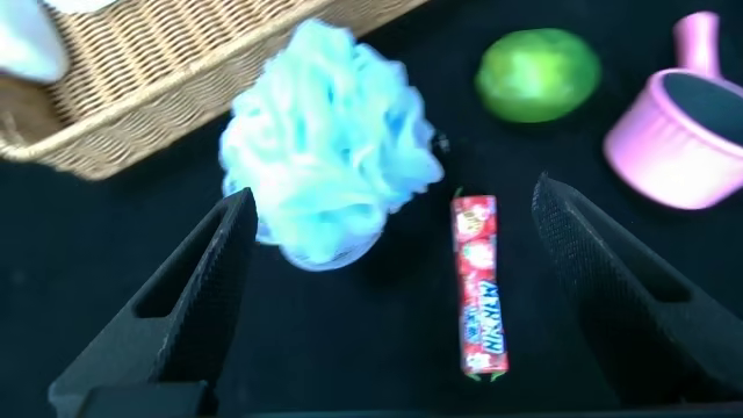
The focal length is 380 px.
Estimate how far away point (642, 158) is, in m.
0.244
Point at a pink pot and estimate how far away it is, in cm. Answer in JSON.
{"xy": [675, 139], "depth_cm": 22.5}
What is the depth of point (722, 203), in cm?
28.5
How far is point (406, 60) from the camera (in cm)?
30.6
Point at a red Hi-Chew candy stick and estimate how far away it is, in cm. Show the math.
Location: (473, 208)
Opposite edges: (472, 196), (485, 374)
Size in pixels = sqrt((485 - 472)^2 + (374 - 196)^2) = 178 px
True size ≈ 12.6 cm
Depth = focal length * true size / size in pixels = 380 * 12.6 / 178 = 26.9 cm
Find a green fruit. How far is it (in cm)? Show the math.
Location: (538, 76)
Opposite edges: (476, 74), (599, 74)
Size in pixels = 599 - 476 = 123 px
True size ≈ 8.3 cm
Depth = focal length * true size / size in pixels = 380 * 8.3 / 123 = 25.6 cm
